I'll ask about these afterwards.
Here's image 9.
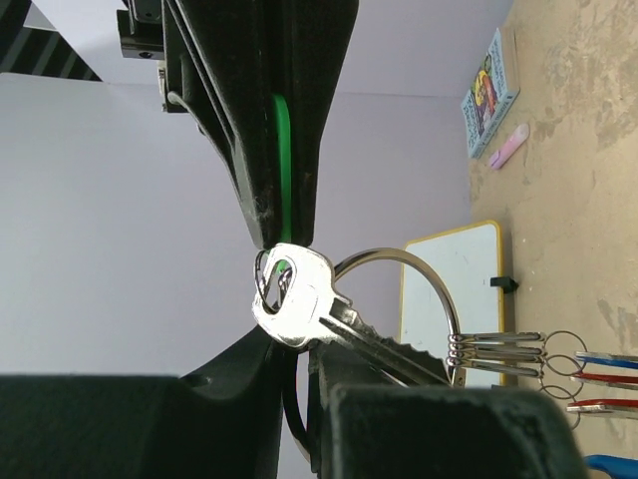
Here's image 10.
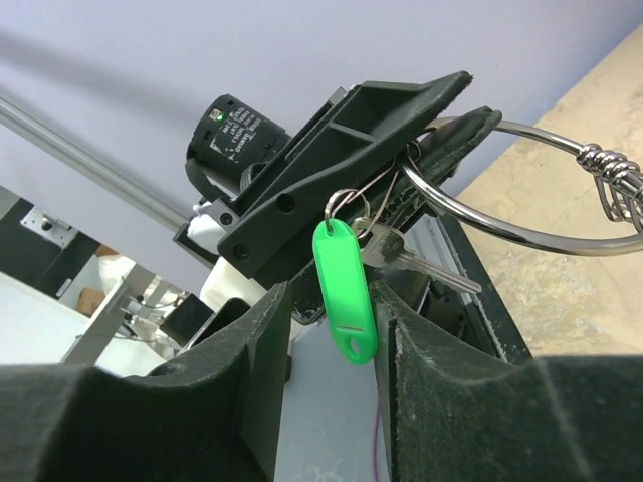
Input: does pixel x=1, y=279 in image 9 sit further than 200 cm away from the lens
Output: No.
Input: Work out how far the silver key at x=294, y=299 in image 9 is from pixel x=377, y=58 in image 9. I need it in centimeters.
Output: 85.0 cm.
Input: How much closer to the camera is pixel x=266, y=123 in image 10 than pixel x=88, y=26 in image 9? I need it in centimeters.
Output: 53.2 cm.
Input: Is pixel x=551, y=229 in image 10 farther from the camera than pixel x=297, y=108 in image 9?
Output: Yes.
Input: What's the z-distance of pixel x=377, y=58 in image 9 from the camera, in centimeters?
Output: 82.9 cm.
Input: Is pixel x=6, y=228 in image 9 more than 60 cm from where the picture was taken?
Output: Yes.
